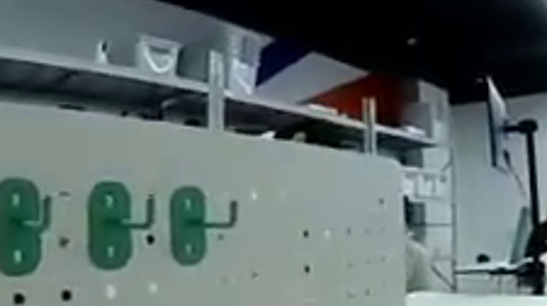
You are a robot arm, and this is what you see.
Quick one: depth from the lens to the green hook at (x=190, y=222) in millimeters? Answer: Approx. 285 millimetres.
